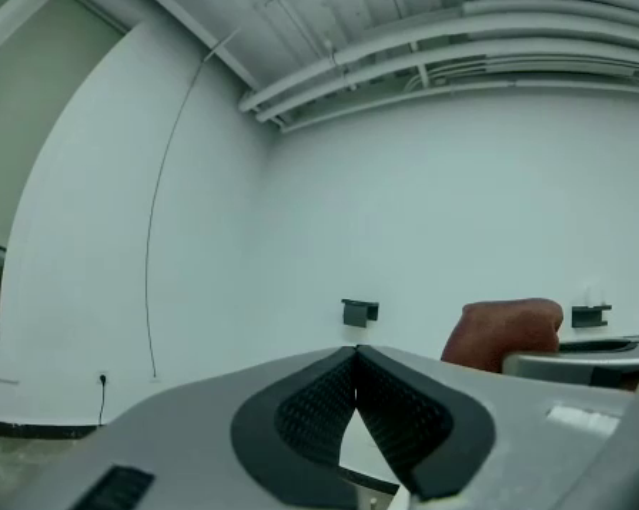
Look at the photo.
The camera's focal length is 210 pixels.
Question: please estimate depth for the point at 345,118
[m] Round it.
Answer: 1.6 m

Question: Of the two, the point at 315,40 and the red cloth at 504,329, which one is farther back?
Answer: The point at 315,40

Question: Distance of the point at 438,53 relative to the point at 392,185, in m? Round it.
Answer: 0.9 m

Question: Which is at less depth: the point at 243,281 or the point at 392,185?
Answer: The point at 392,185

Question: In terms of depth, which comes first from the camera: the point at 305,278 or the point at 477,168?
Answer: The point at 477,168

Question: distance from camera to the point at 438,53, in m? Round it.
Answer: 0.8 m

